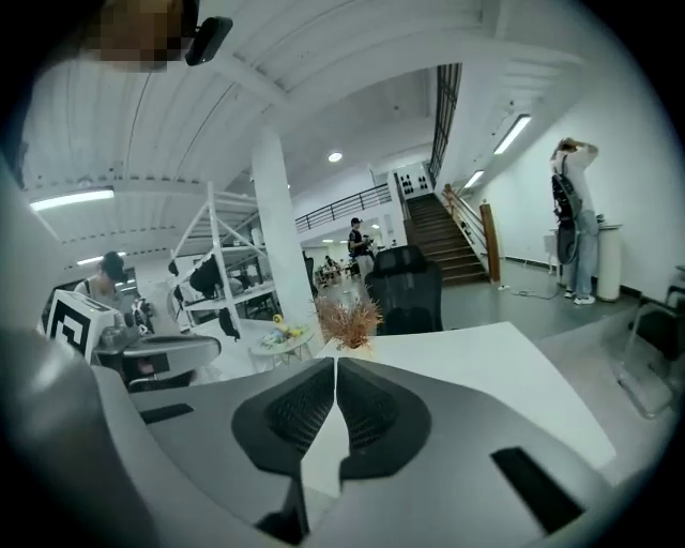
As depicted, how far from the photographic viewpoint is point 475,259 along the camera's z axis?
8.047ft

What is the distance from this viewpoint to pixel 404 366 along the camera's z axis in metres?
0.468

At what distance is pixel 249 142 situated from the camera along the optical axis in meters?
1.325

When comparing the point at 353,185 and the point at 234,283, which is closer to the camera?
the point at 234,283

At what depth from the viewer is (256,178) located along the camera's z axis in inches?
51.11

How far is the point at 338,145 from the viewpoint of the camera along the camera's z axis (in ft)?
15.271

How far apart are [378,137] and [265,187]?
549.5 centimetres

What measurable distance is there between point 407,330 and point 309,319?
875mm

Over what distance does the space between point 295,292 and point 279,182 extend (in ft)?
3.428

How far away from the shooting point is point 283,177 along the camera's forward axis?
1383 mm

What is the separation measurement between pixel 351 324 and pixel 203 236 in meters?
2.020

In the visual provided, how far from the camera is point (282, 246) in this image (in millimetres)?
1331

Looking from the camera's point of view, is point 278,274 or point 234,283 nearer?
point 278,274

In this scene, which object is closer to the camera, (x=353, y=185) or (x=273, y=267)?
(x=273, y=267)

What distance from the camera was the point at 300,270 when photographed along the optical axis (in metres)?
1.458

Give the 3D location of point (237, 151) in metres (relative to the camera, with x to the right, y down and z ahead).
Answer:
(-1.206, -1.466, 1.418)

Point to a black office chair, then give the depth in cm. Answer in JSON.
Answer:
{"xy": [405, 284], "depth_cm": 99.5}

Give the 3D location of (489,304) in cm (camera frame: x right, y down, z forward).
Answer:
(183.2, 34.2, 155.6)
